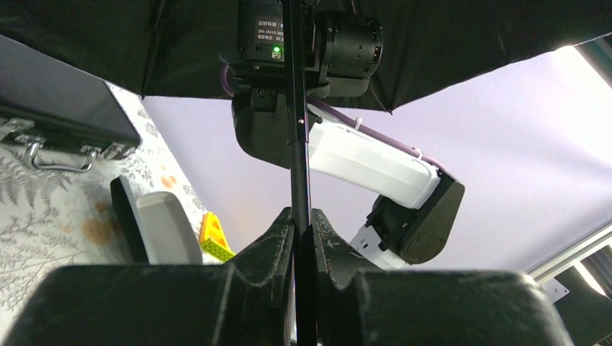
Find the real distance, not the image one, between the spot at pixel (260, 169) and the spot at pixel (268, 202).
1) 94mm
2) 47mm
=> 1) 94mm
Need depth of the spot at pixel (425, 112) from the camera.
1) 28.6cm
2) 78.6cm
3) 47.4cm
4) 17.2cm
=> 2) 78.6cm
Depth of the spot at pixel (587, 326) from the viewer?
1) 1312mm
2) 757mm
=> 2) 757mm
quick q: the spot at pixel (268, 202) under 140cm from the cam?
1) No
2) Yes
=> 2) Yes
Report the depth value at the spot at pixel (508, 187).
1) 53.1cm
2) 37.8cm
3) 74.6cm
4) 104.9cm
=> 3) 74.6cm
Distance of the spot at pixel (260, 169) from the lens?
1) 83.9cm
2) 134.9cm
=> 1) 83.9cm
